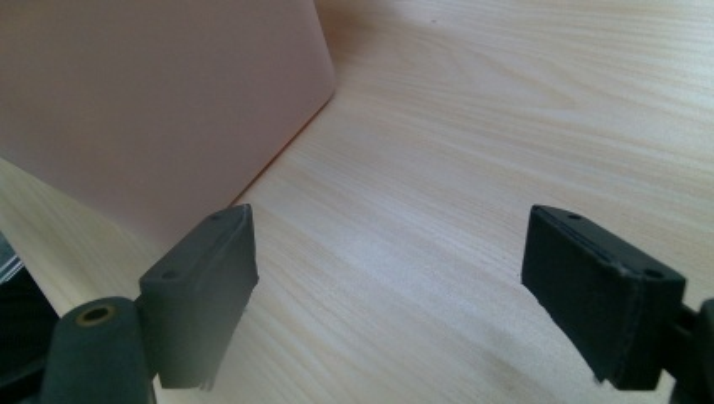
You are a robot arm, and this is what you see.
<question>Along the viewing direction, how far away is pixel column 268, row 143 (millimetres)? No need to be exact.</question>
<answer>204 millimeters</answer>
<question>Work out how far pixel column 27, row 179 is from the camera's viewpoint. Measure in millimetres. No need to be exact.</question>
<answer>267 millimeters</answer>
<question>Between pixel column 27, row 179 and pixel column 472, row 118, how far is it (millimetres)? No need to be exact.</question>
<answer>313 millimeters</answer>
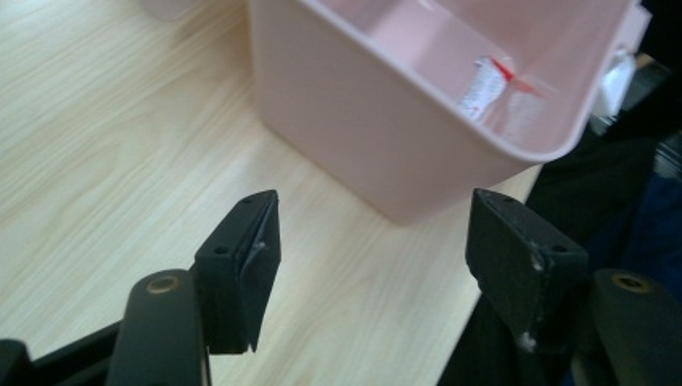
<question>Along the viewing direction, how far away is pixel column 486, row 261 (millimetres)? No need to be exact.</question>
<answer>91 millimeters</answer>
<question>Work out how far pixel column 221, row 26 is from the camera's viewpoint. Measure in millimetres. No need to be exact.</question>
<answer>265 millimeters</answer>
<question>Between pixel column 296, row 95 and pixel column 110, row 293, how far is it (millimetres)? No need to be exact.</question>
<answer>152 millimeters</answer>
